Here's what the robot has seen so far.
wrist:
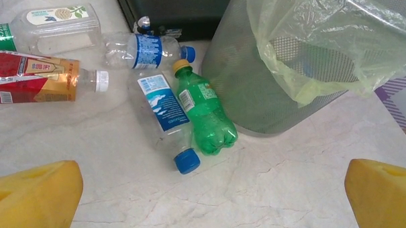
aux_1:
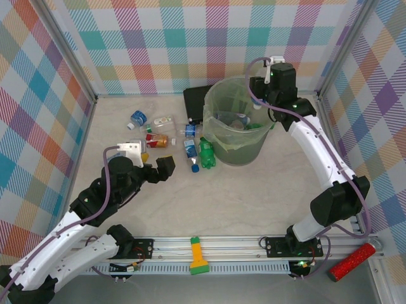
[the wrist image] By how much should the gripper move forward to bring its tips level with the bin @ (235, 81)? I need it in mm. 278
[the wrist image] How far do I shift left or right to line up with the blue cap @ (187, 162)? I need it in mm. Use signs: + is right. -31
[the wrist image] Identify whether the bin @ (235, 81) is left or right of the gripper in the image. right
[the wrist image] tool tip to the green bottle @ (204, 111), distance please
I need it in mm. 295
